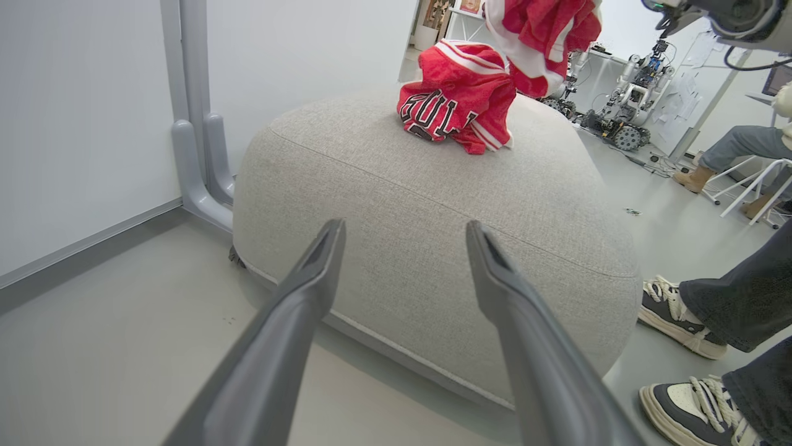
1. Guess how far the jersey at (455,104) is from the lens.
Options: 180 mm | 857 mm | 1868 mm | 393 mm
393 mm
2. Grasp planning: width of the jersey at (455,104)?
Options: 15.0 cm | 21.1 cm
15.0 cm
